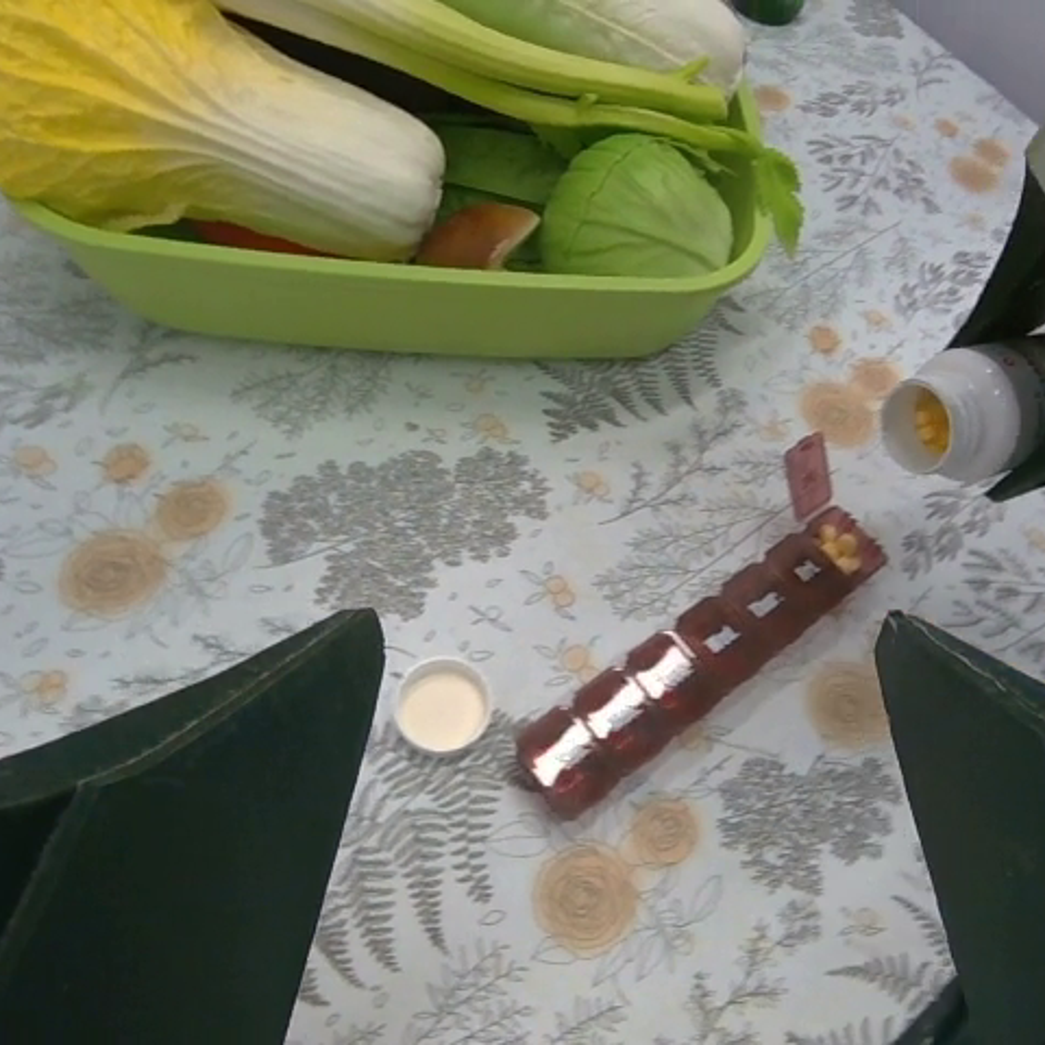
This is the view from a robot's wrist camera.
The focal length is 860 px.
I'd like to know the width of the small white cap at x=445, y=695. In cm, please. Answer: Approximately 4 cm.
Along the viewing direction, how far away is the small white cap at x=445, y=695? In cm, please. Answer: Roughly 36 cm.
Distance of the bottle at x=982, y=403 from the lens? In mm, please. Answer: I'd say 300 mm.
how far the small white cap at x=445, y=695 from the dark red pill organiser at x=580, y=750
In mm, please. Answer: Around 65 mm, point to point.
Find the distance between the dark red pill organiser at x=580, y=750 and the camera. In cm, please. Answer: I'd estimate 34 cm.
